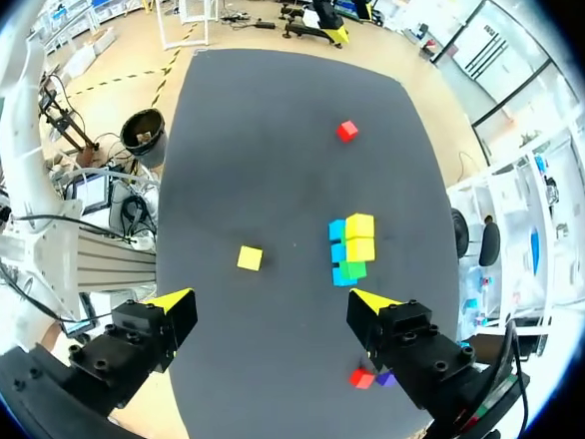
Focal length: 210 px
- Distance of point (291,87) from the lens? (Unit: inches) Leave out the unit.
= 16.8
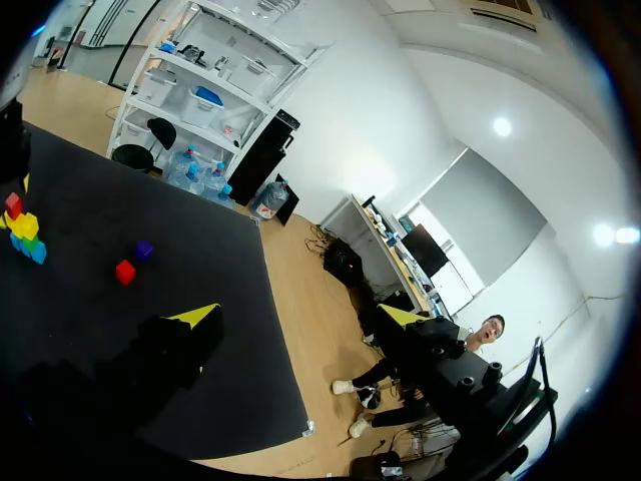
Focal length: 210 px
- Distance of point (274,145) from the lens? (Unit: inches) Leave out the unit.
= 72.6
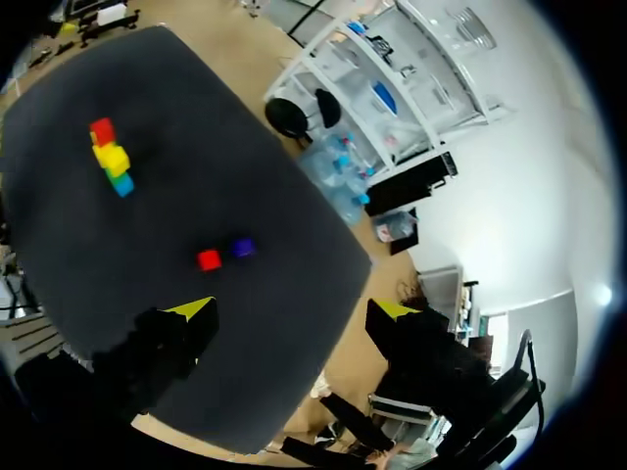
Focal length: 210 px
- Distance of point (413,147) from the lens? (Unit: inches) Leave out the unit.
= 61.2
